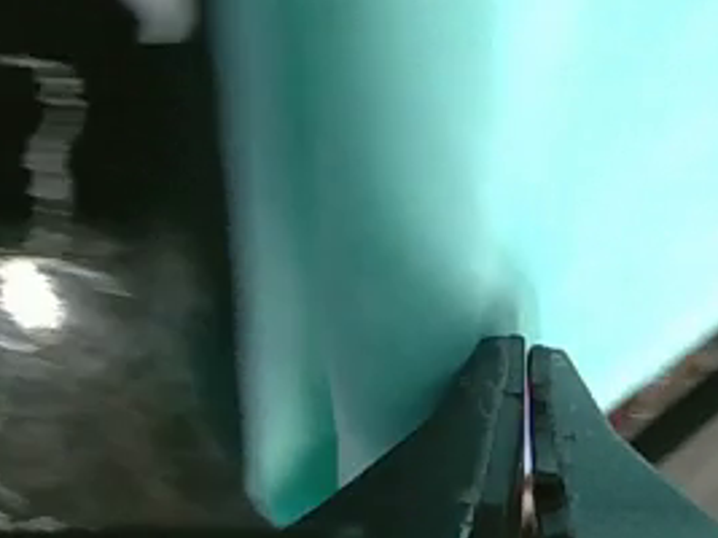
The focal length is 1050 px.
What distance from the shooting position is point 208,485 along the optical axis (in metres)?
0.151

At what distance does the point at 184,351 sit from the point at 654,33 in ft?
0.249

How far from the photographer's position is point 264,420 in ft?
0.476

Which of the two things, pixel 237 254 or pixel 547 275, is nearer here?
pixel 237 254

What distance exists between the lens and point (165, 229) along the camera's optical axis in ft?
0.373

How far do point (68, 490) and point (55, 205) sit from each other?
4.5cm

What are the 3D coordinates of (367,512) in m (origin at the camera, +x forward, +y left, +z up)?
(0.088, -0.001, -0.020)

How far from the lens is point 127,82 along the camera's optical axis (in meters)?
0.098

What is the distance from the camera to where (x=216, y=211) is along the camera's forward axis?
0.382ft

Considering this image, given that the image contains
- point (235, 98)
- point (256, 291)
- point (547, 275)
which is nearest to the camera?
point (235, 98)

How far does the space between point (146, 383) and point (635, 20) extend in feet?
0.256

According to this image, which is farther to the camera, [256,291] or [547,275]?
[547,275]

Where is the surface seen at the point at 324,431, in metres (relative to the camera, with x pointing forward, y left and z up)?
(0.155, 0.005, -0.023)

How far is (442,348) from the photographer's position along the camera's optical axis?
0.160m

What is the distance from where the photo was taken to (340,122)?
11.7cm

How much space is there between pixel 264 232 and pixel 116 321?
18 mm

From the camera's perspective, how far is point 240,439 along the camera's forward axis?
149mm

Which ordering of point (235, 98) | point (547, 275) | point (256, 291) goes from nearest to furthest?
point (235, 98) → point (256, 291) → point (547, 275)

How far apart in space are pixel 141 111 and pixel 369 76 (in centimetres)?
2.6

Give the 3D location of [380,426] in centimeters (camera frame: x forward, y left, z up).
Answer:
(16.3, -0.4, -2.4)

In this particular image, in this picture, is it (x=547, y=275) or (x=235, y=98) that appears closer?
(x=235, y=98)

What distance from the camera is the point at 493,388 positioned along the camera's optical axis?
122mm
